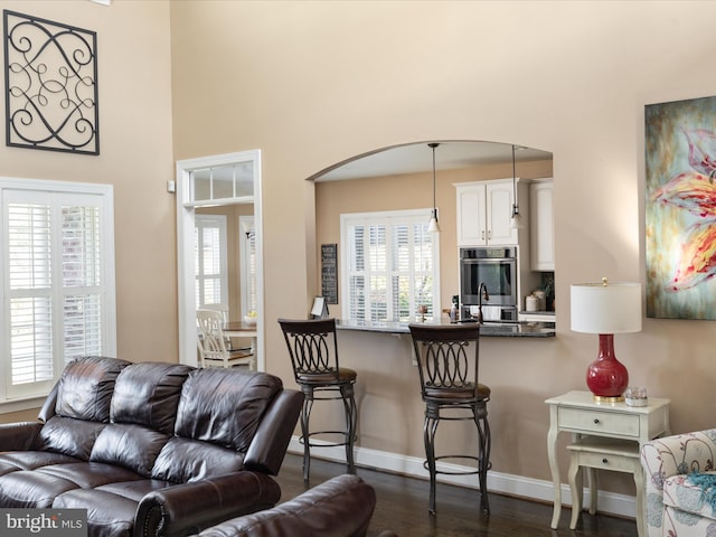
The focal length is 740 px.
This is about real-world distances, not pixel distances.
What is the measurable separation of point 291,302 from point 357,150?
1342 millimetres

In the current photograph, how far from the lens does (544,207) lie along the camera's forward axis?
823 cm

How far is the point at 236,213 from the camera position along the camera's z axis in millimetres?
10914

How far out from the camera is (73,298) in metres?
6.14

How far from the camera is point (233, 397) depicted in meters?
3.60

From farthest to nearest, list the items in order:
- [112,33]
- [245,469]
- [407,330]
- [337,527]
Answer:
[112,33] > [407,330] > [245,469] > [337,527]

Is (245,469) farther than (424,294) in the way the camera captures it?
No

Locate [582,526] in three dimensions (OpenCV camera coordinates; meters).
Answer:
(1.28, 1.47, 4.19)

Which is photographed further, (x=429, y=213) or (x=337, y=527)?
(x=429, y=213)

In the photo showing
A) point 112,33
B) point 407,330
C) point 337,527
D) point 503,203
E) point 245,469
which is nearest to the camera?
point 337,527

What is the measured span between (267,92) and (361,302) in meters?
4.69

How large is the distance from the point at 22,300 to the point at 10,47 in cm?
198

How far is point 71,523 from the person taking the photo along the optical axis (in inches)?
122

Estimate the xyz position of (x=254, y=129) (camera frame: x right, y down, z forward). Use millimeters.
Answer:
(-872, -1173, 6207)

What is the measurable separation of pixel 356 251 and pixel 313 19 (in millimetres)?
4856

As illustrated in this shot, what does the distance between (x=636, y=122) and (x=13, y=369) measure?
4822mm

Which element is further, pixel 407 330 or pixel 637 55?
pixel 407 330

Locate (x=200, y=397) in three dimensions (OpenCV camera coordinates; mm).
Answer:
(-804, 661, 3768)

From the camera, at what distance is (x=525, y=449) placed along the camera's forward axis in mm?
4762

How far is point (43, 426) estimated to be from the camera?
450 centimetres

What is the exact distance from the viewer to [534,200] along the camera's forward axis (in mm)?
8344

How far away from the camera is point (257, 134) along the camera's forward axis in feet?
20.3

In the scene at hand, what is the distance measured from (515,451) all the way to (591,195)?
5.63ft
